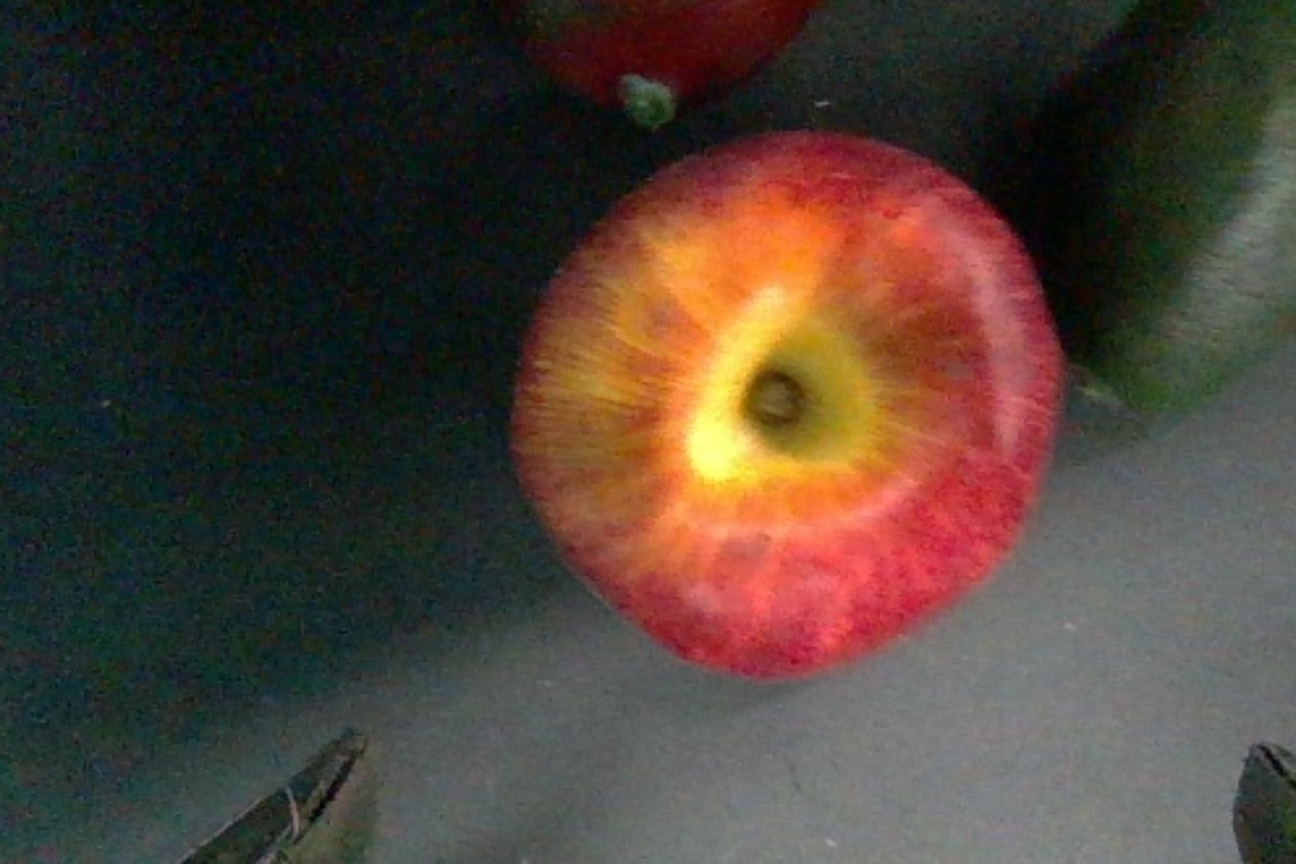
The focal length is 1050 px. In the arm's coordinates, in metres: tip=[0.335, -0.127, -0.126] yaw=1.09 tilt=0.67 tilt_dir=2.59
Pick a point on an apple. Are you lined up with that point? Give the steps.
Apple: pixel (786, 409)
Spot straight below the gripper: (729, 733)
Offset right in the image ≈ 0.002 m
Offset up in the image ≈ 0.043 m
Image right, in the arm's axes = (cos(yaw), sin(yaw)) = (cos(1.09), sin(1.09)) = (0.462, 0.887)
Image up, in the arm's axes = (-sin(yaw), cos(yaw)) = (-0.887, 0.462)
Move = offset right × image right + offset up × image up = 0.002 × (0.462, 0.887) + 0.043 × (-0.887, 0.462) = (-0.037, 0.022) m
Target = tip + move = (0.335, -0.127) + (-0.037, 0.022) = (0.298, -0.105) m
Distance to move = √((-0.037)² + 0.022²) = 0.043 m
Lined up (within 0.02 m)? 0.043 ≥ 0.02, so no
